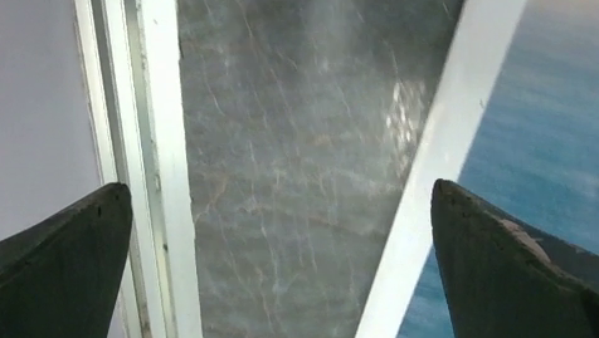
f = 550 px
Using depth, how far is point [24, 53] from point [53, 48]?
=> approximately 19 millimetres
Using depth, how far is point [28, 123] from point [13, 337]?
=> approximately 198 millimetres
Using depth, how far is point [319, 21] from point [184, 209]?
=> approximately 111 millimetres
